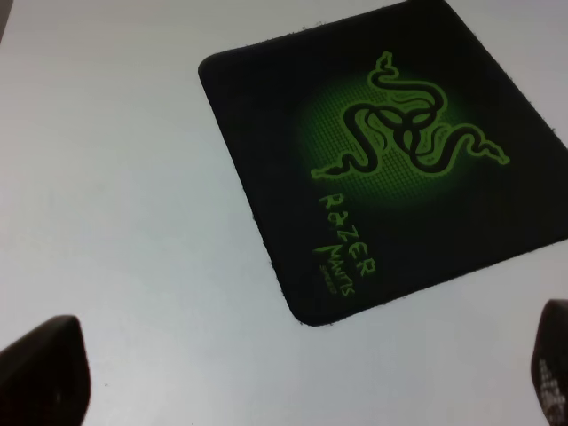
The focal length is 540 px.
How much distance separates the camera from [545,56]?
0.487m

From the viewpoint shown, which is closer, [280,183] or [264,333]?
[264,333]

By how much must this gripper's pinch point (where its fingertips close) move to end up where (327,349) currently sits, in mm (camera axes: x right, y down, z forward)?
(22, 58, 234)

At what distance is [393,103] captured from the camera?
0.463m

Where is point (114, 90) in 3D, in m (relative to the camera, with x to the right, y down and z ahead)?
(-0.159, -0.114, 0.490)

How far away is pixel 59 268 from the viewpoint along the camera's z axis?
1.310 feet

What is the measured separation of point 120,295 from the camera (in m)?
0.385

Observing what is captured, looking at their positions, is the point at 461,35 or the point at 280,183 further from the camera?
the point at 461,35

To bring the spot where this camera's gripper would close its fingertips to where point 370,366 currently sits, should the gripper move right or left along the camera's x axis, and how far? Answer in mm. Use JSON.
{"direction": "right", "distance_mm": 49}

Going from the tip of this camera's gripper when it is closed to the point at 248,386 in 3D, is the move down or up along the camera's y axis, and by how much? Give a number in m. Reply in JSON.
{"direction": "down", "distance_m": 0.079}

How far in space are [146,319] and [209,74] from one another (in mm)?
236

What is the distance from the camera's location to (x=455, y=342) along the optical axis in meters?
0.356

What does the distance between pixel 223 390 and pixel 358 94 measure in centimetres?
27.1

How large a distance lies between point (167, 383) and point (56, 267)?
12.6 centimetres

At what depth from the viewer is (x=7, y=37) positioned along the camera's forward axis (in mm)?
533

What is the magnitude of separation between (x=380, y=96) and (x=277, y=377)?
0.255m

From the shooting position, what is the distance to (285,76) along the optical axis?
19.15 inches

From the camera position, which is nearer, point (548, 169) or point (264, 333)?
point (264, 333)

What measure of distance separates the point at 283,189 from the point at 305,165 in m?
0.029

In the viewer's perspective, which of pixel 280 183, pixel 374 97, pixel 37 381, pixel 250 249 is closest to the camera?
pixel 37 381

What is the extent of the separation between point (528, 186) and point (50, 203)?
0.372 metres

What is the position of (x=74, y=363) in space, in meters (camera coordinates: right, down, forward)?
(-0.039, 0.027, 0.099)

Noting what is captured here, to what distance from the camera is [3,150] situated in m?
0.459

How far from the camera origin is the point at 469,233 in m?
0.395

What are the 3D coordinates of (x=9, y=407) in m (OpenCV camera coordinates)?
(-0.042, 0.029, 0.082)

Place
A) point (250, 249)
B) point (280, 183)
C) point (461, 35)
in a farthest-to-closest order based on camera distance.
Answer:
point (461, 35) → point (280, 183) → point (250, 249)

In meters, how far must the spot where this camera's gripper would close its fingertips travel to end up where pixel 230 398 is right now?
0.241
